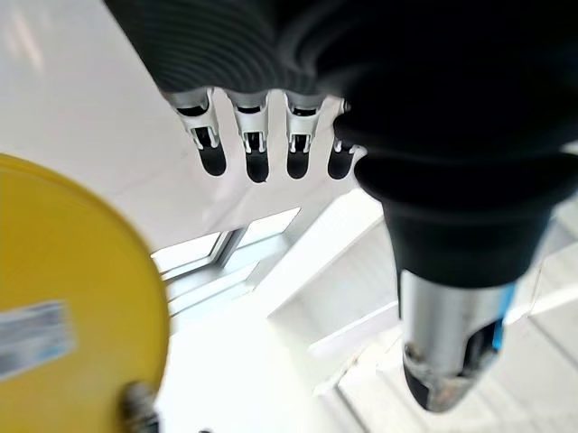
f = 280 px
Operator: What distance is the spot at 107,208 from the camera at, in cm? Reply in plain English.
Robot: The estimated depth of the spot at 107,208 from the camera is 22.3 cm.
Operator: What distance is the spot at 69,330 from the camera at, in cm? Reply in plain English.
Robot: The spot at 69,330 has a depth from the camera of 20.1 cm.
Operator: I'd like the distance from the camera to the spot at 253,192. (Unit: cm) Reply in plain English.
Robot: The distance from the camera to the spot at 253,192 is 98.0 cm.
